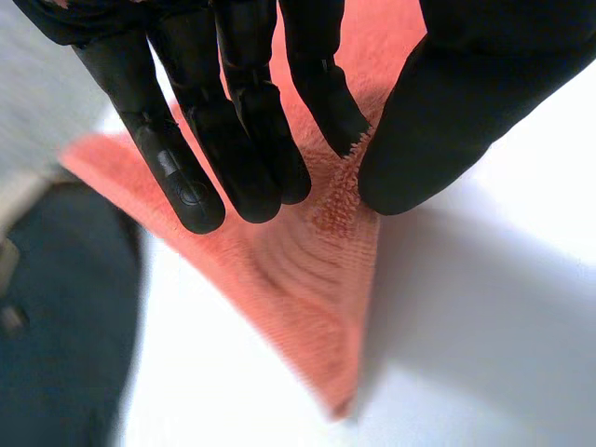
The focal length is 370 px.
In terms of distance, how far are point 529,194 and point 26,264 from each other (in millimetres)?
346

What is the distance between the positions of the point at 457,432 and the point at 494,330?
53 millimetres

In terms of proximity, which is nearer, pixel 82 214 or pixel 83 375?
pixel 83 375

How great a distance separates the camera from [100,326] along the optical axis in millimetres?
262

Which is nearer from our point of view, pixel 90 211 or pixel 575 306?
pixel 575 306

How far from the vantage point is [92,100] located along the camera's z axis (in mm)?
629

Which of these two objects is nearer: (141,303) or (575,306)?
(575,306)

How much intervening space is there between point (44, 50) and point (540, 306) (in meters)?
0.723

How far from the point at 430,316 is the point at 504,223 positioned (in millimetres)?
64

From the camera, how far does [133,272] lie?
0.284 m

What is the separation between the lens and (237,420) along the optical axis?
21.3 centimetres

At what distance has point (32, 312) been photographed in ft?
0.863

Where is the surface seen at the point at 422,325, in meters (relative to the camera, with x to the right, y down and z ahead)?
(0.066, 0.053, 0.194)

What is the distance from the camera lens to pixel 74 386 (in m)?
0.246

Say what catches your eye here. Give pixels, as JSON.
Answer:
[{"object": "towel", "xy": [317, 270]}]

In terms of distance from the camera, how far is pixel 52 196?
0.308 meters

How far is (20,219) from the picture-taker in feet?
0.962

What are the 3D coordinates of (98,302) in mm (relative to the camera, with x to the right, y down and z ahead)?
(-149, 56, 269)
